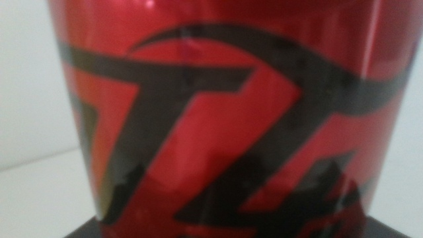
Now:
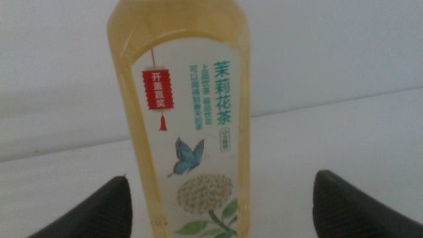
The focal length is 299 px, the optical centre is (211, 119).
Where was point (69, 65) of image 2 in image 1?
out of view
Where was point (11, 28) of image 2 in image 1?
out of view
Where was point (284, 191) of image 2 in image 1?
out of view
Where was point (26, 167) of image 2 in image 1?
out of view
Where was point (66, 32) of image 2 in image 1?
out of view
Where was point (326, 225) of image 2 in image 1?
on the gripper
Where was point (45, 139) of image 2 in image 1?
out of view
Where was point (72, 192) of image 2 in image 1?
out of view
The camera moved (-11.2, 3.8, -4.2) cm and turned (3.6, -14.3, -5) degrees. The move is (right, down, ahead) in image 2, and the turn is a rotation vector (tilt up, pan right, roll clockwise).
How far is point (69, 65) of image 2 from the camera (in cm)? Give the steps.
In image 1: out of view, so can't triangulate
Depth by eye ≈ 24.0 cm
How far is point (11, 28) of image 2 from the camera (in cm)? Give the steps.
In image 1: out of view, so can't triangulate
Depth by eye ≈ 21.7 cm
